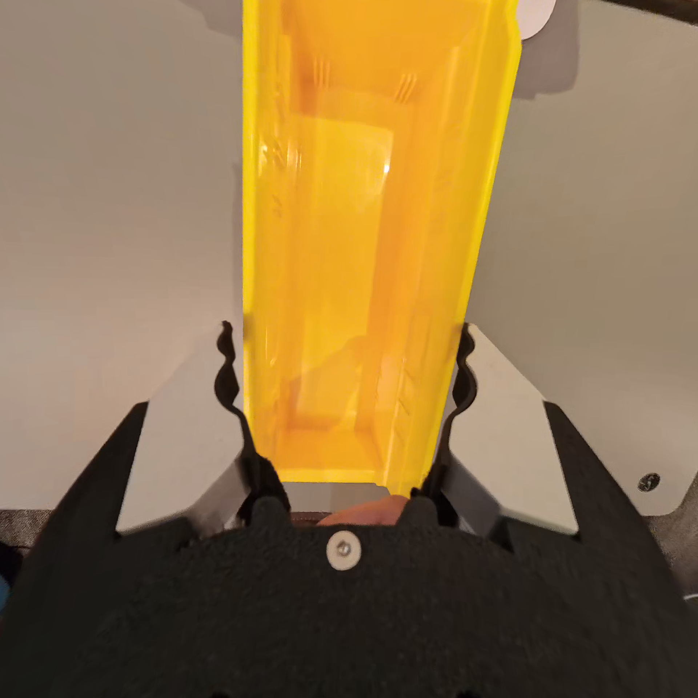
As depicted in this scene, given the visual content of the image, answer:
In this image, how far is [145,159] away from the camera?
0.864 ft

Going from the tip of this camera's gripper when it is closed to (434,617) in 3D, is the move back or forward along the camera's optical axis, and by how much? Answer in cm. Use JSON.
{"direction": "back", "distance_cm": 11.0}

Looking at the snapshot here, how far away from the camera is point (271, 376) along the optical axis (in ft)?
0.618

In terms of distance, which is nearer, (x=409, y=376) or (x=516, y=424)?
(x=516, y=424)

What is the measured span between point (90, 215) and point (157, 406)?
300mm

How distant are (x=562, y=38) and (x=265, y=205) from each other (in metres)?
0.340

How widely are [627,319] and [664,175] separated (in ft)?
0.510

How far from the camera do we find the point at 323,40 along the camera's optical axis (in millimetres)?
160

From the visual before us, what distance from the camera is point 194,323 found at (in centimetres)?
31.0

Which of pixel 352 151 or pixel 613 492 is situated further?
pixel 352 151

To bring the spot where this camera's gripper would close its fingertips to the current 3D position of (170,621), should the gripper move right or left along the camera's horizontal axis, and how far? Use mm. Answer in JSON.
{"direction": "left", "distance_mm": 25}

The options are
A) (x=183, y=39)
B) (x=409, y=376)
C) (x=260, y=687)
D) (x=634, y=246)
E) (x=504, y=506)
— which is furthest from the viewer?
(x=634, y=246)

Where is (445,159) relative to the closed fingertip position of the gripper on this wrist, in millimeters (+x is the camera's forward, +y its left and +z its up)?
(9, -54, 89)

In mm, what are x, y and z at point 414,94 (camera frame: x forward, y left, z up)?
(190, -42, 165)

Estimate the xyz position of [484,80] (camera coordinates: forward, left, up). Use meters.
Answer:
(0.133, -0.062, 0.122)

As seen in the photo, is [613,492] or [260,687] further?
[613,492]

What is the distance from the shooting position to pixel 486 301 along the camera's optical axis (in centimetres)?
33.5

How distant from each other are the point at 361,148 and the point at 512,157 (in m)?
0.183

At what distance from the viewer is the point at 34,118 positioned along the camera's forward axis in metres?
0.247

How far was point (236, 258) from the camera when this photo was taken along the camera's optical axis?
0.295 meters

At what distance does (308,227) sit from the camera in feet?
0.719

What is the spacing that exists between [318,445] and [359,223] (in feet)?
0.607

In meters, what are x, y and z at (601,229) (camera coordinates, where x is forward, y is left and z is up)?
(0.322, -0.278, 0.132)

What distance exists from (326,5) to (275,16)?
3.2 cm

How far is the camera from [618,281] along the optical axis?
0.342 m

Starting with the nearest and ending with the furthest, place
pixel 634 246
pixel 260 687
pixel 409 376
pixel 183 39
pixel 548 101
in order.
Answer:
pixel 260 687
pixel 409 376
pixel 183 39
pixel 548 101
pixel 634 246

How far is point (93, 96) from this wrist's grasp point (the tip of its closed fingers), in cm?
30.6
